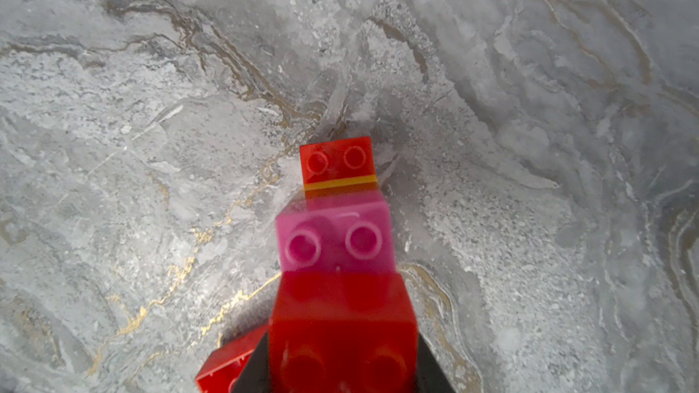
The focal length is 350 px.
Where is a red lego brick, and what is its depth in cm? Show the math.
Position in the image: (344, 333)
Endpoints: (270, 367), (414, 370)
Size in pixels = √((414 - 270)² + (370 - 367)²) = 144 px
Physical size ≈ 3.1 cm
Distance = focal length × physical size / size in pixels = 350 × 3.1 / 144 = 7.5 cm
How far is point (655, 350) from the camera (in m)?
0.170
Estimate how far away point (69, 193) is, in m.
0.171
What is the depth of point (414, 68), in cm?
16.4
